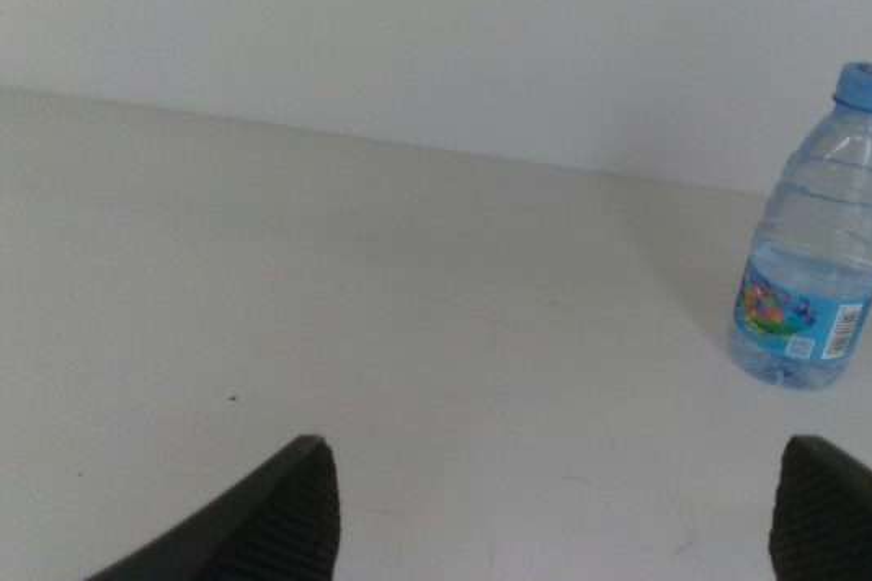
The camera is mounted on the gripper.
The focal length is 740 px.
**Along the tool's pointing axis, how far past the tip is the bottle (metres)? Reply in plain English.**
0.244 metres more.

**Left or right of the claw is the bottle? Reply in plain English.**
Should be right.

